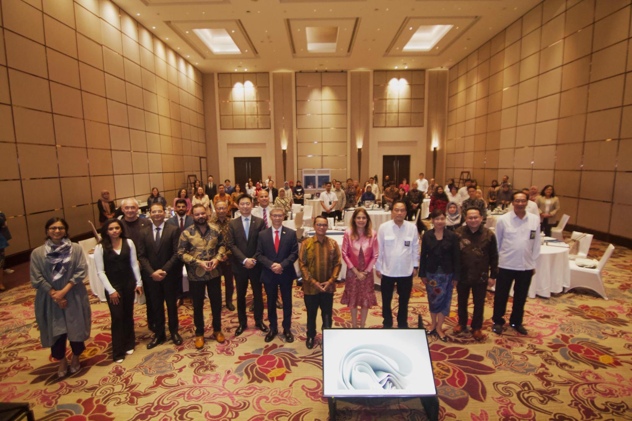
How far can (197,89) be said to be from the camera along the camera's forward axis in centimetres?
1625

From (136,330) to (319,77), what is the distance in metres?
15.9

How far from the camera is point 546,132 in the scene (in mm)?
10078

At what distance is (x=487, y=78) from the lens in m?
13.2

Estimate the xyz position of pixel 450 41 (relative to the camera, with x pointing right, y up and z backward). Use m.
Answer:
(5.57, 7.04, -13.11)

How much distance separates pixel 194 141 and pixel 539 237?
50.6 feet

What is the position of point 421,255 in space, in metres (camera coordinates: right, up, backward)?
(1.23, -0.53, -3.69)

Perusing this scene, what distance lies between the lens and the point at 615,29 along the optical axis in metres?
7.64

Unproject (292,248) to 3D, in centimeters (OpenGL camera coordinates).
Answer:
(-27, -46, -374)

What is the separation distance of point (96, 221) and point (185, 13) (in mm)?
7244

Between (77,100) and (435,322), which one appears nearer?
(435,322)

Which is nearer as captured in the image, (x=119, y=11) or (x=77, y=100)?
(x=77, y=100)

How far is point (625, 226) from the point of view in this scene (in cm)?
761

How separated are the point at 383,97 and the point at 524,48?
7306mm

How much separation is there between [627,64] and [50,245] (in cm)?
1137

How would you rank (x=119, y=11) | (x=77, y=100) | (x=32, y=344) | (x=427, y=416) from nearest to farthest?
(x=427, y=416)
(x=32, y=344)
(x=77, y=100)
(x=119, y=11)

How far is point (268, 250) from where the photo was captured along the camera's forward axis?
3.69m

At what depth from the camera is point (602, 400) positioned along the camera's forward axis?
2840 millimetres

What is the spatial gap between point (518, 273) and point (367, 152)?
1438cm

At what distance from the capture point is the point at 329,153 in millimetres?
17766

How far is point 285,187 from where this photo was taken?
1253cm

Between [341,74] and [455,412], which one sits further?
[341,74]

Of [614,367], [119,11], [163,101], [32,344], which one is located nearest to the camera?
[614,367]
